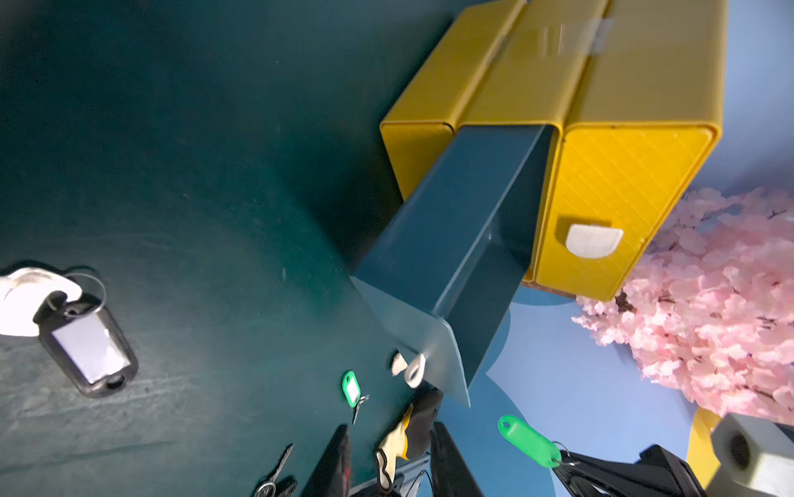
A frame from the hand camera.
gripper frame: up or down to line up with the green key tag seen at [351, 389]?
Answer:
down
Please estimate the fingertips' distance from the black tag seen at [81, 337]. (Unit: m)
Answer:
0.139
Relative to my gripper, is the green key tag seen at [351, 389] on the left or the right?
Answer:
left
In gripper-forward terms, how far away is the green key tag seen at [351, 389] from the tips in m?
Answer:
0.159
